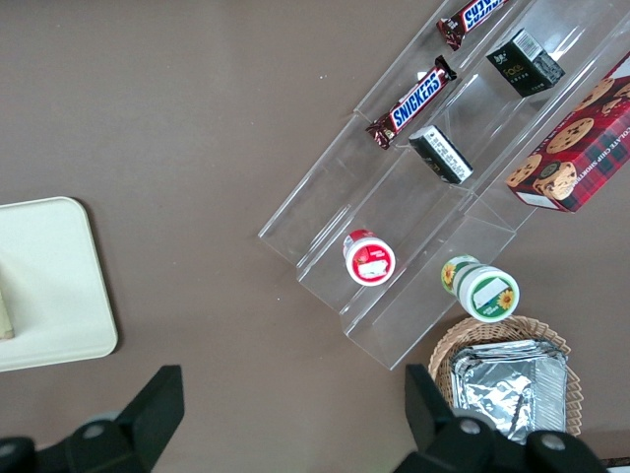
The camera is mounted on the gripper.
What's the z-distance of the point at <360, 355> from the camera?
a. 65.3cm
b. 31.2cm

a. 65.3cm

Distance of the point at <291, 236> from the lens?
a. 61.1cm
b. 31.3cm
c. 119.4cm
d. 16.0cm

a. 61.1cm

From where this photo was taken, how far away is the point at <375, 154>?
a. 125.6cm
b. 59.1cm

b. 59.1cm

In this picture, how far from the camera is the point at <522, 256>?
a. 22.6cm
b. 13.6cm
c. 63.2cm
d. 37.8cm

c. 63.2cm

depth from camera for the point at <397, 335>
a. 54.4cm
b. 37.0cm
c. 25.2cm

a. 54.4cm

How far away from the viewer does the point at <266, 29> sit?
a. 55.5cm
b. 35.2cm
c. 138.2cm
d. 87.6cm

a. 55.5cm

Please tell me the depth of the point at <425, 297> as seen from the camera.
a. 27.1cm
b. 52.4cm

b. 52.4cm

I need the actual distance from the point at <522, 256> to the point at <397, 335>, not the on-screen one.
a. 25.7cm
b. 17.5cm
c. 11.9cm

a. 25.7cm

